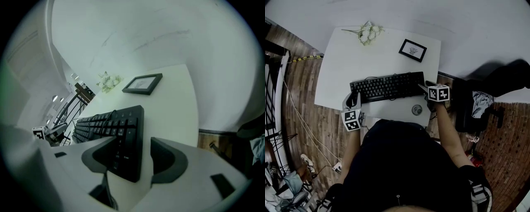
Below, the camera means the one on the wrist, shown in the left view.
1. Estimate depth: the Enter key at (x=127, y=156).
3.5 inches, roughly.
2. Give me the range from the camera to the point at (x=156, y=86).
The point at (x=156, y=86) sits about 7.9 inches away.
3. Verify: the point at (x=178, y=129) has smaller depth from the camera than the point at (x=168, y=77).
yes
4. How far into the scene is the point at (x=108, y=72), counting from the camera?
The depth is 18.9 inches.
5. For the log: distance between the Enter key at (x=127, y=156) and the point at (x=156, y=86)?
It comes to 8.2 inches.
